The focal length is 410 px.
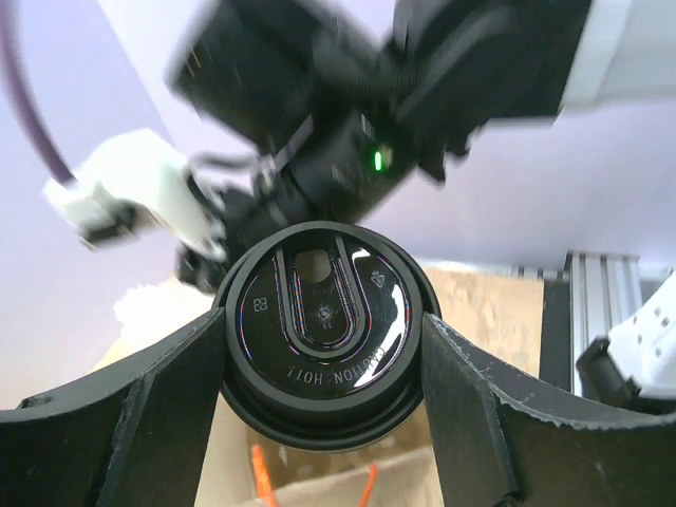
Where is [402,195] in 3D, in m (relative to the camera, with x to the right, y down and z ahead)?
(0.101, -0.106, 0.714)

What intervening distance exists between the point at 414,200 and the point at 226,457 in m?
0.489

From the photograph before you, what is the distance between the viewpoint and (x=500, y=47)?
145 millimetres

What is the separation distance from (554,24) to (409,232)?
0.619 meters

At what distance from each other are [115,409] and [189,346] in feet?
0.117

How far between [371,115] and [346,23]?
39 millimetres

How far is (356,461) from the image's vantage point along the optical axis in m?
0.509

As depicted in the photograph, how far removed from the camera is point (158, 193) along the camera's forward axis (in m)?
0.203

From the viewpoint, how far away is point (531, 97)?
0.168 metres

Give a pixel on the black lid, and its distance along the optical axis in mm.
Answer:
(322,306), 145 mm

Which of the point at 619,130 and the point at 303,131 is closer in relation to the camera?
the point at 303,131

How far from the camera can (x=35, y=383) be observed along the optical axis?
24.87 inches

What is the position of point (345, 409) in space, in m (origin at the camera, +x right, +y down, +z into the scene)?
(0.000, 0.047, 0.127)

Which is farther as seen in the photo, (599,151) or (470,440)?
(599,151)

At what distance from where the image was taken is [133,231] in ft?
0.686

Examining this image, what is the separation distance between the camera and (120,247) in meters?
0.743

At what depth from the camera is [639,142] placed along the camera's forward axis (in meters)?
0.523

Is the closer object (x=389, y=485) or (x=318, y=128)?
(x=318, y=128)
